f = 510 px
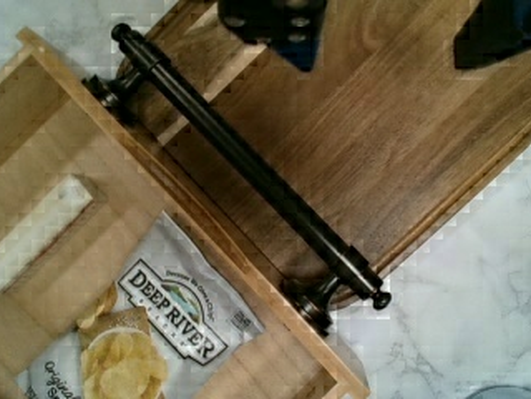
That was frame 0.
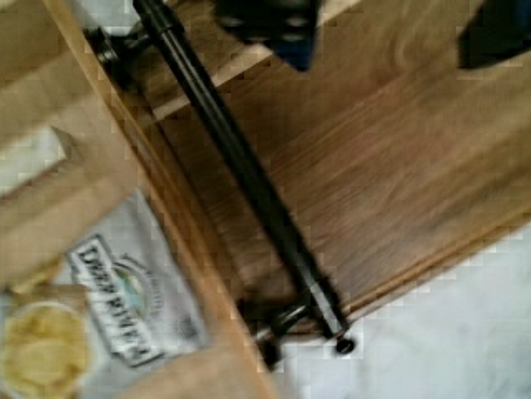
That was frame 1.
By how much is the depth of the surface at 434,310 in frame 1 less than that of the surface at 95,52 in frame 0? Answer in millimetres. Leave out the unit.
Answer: 74
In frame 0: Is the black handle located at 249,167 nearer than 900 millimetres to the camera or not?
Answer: yes
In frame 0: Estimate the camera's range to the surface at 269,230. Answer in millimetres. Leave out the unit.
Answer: 454
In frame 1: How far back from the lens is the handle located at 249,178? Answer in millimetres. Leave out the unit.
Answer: 350
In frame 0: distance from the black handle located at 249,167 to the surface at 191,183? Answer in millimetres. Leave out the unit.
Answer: 77
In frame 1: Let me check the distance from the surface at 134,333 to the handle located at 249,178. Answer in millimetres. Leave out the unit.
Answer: 136
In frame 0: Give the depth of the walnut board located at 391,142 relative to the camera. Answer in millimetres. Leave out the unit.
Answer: 446
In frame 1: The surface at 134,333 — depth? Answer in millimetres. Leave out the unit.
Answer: 366
